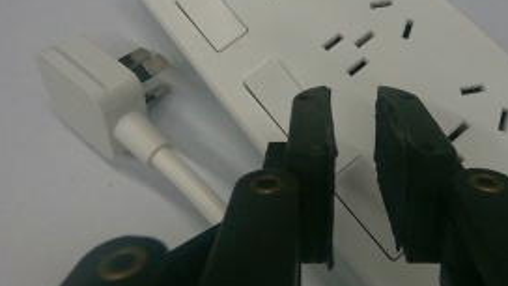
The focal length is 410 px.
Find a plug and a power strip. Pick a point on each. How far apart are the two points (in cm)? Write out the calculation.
Plug: at (94, 83), depth ≈ 12.8 cm
Power strip: at (292, 8), depth ≈ 14.7 cm
Gap in the image plane ≈ 6.7 cm
Depth gap = 14.7 − 12.8 = 1.9 cm
Distance = √(gap in the image plane² + depth gap²) = √(6.7² + 1.9²) = 7.0 cm
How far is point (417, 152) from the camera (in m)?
0.073
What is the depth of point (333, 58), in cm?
13.9
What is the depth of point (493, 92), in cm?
13.2
